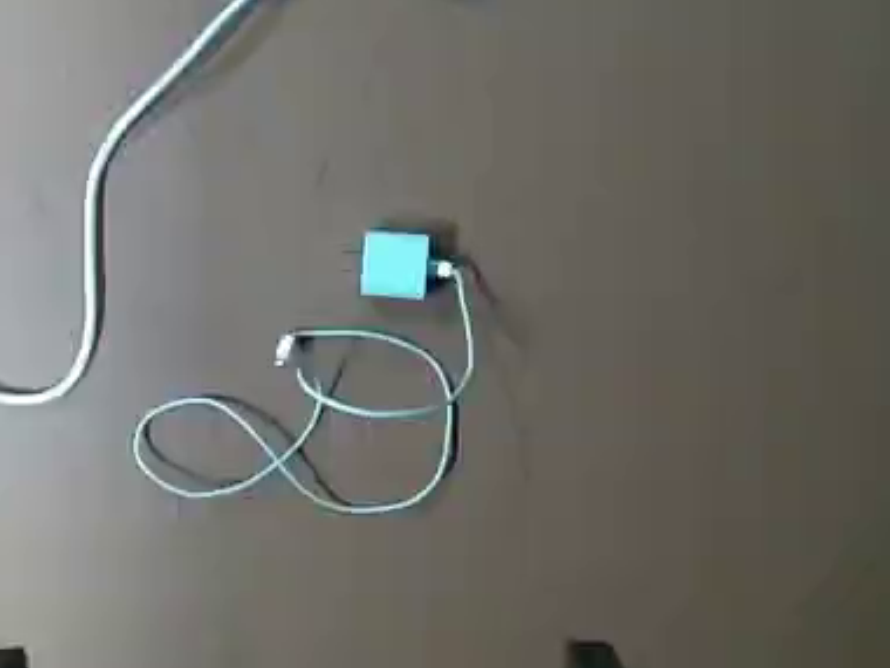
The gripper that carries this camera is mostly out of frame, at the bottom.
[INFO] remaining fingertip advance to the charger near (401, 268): 44 centimeters.
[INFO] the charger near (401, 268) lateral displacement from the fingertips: Right by 4 centimeters.
